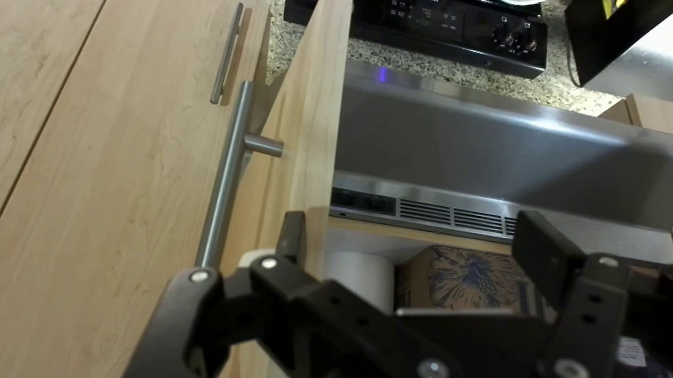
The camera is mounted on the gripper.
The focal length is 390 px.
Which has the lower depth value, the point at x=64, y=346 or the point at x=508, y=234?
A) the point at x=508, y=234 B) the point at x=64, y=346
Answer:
B
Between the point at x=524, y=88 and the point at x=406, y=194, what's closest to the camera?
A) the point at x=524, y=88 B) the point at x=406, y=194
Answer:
B
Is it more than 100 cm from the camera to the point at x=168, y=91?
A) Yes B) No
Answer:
B
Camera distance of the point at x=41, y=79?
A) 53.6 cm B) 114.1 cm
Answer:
A
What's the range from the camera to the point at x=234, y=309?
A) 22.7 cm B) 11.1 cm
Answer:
B
